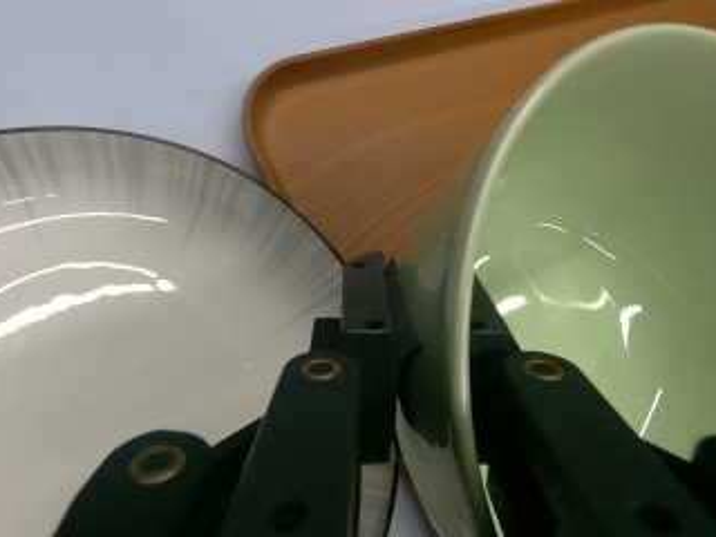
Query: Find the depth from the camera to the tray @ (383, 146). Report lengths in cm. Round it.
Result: 21 cm
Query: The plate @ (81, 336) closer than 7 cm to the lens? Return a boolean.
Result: false
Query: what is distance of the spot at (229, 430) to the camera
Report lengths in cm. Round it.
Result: 16 cm
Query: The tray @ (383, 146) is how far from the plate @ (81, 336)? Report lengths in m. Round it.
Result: 0.14 m
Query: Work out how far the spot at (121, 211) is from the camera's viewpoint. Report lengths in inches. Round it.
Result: 6 in
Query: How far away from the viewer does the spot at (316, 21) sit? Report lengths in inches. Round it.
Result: 9 in
